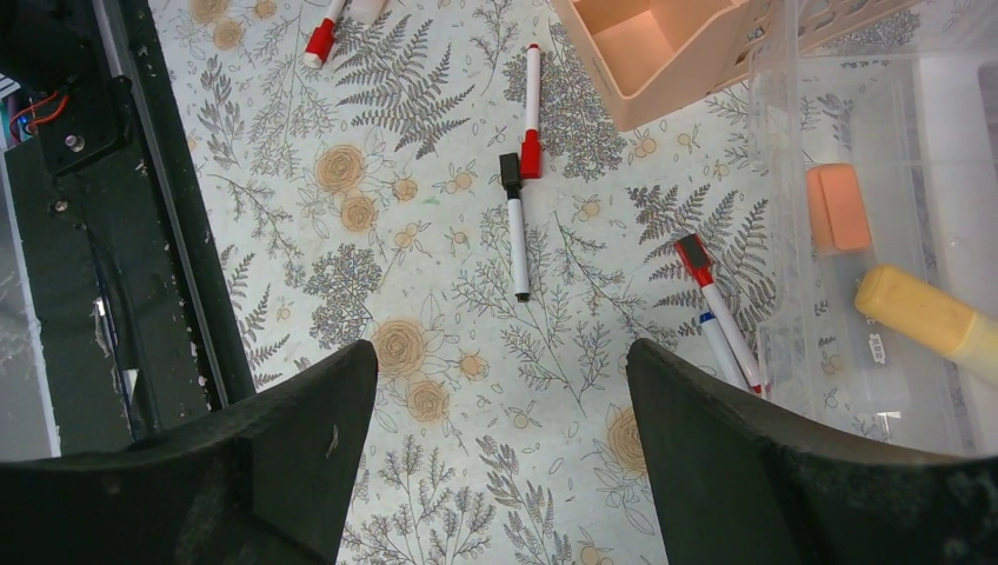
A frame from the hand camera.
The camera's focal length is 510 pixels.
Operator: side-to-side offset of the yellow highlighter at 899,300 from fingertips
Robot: 16.5 centimetres to the right
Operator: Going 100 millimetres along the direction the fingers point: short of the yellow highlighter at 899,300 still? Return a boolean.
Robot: false
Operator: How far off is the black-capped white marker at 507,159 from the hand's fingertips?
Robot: around 23.2 centimetres
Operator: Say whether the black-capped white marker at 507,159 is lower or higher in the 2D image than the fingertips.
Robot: higher
